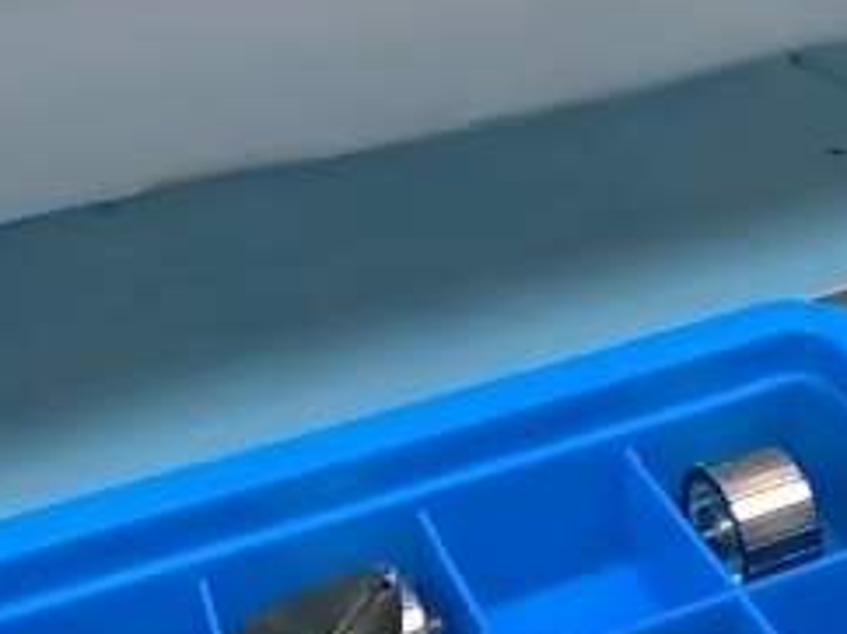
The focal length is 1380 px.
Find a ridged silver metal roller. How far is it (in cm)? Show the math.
Location: (754, 509)
Edges: (696, 532), (809, 494)
Size in pixels = √((809 - 696)² + (532 - 494)²) = 119 px
Physical size ≈ 2.9 cm
Distance from the camera = focal length · physical size / size in pixels = 1380 · 2.9 / 119 = 33.6 cm
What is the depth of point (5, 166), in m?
0.560
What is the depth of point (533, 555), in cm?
34.0
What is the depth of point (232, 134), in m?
0.592
